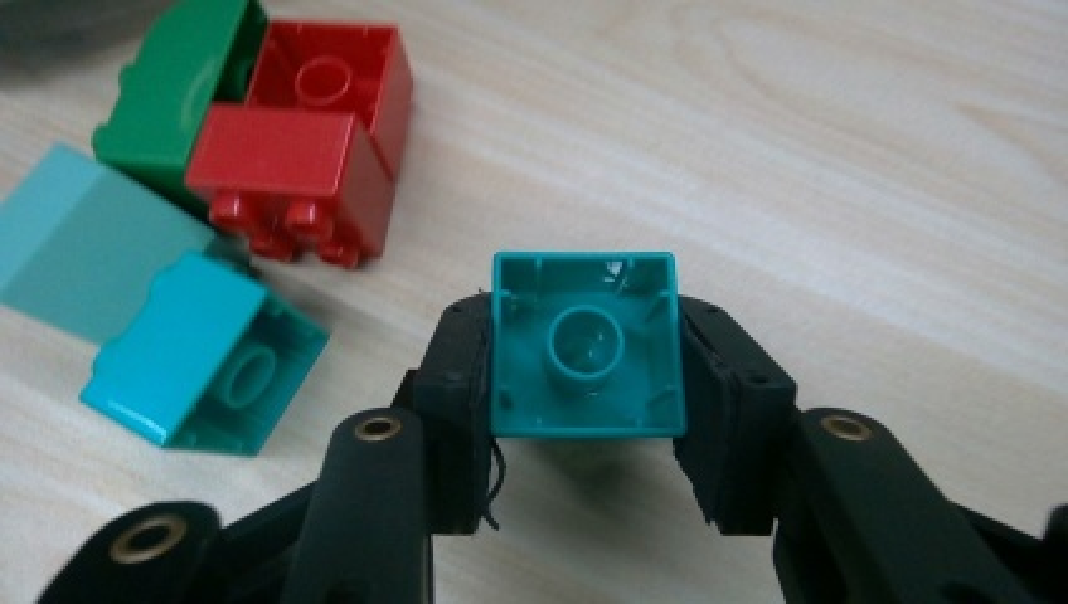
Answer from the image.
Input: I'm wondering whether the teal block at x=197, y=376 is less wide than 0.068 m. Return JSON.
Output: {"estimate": true}
